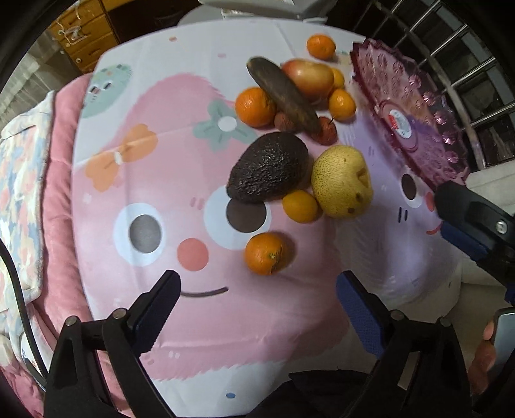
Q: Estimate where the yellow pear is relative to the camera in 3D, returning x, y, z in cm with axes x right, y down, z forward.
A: 7.2, -3.6, 15.8
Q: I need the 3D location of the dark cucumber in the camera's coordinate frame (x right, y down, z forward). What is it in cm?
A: 0.9, -14.2, 15.6
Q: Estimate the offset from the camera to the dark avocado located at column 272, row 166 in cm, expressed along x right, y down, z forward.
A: 1.3, -4.3, 15.9
